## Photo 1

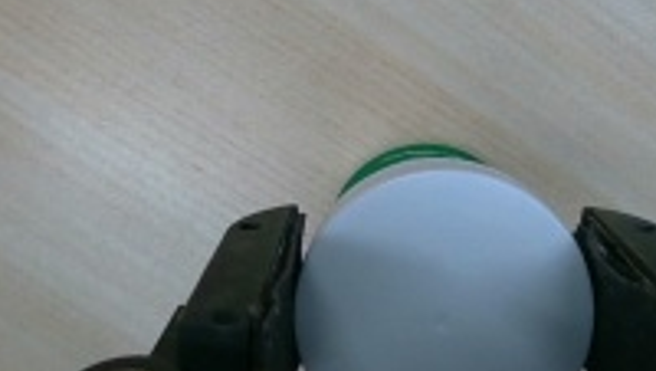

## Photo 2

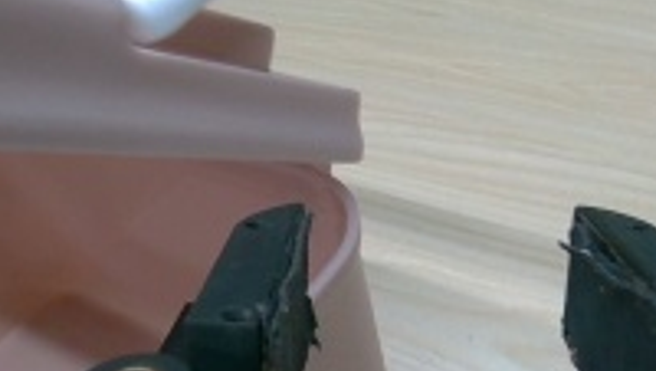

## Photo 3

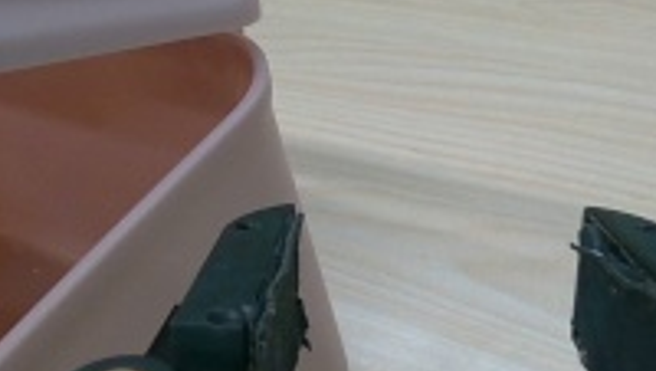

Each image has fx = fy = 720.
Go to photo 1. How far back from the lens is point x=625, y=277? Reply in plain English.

The z-distance from the camera to point x=625, y=277 is 0.08 metres.

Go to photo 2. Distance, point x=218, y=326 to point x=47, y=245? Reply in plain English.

From point x=218, y=326 to point x=47, y=245 it is 0.29 metres.

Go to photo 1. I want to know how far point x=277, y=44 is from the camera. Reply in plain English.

Seen from the camera, point x=277, y=44 lies at a depth of 0.14 metres.

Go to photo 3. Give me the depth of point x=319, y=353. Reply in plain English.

The z-distance from the camera to point x=319, y=353 is 0.21 metres.

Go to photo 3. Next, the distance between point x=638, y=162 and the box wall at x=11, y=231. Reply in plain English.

A string stretched from point x=638, y=162 to the box wall at x=11, y=231 would measure 0.27 metres.

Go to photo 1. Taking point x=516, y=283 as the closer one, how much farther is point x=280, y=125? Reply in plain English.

Taking point x=516, y=283 as the reference, point x=280, y=125 is farther away by 0.06 metres.

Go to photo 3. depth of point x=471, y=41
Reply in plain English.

The depth at point x=471, y=41 is 0.38 metres.

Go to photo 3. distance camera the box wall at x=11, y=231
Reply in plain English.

From where the picture was taken, the box wall at x=11, y=231 is about 0.32 metres away.

